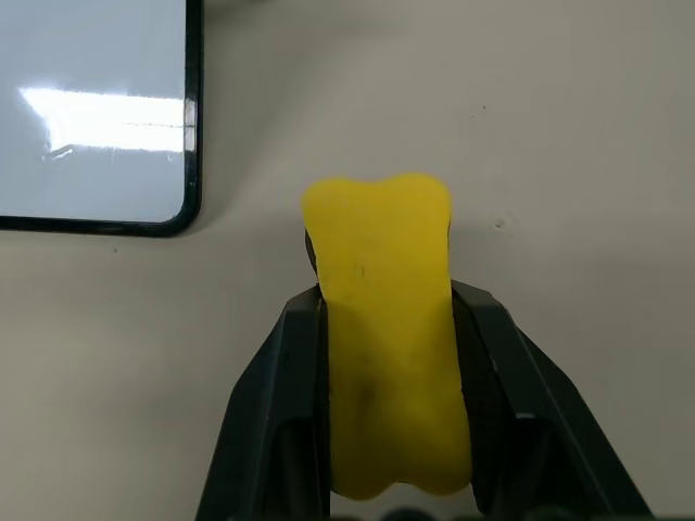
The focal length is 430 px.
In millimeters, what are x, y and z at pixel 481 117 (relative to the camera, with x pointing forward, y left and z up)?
(136, -45, 45)

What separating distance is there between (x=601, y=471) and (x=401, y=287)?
44mm

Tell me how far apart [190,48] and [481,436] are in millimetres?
110

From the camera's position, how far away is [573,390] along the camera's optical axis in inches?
2.58

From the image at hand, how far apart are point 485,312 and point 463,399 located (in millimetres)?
17

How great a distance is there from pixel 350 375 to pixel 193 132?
0.074 m

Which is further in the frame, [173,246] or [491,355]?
[173,246]

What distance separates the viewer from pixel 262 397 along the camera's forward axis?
0.213 ft

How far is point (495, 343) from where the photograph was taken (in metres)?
0.071

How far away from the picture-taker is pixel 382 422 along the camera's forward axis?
3.02 inches

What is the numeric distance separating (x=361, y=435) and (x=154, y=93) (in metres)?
0.096

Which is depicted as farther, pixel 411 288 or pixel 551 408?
pixel 411 288

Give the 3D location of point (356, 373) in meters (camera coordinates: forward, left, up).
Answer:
(0.079, -0.003, -0.021)

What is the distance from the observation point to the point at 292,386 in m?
0.065

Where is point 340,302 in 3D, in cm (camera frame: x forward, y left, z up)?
(8.6, 0.0, -0.8)

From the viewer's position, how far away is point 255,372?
0.069 m

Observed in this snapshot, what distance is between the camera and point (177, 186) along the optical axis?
11.2cm

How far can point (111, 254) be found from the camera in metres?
0.115

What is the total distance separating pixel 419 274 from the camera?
0.089 m
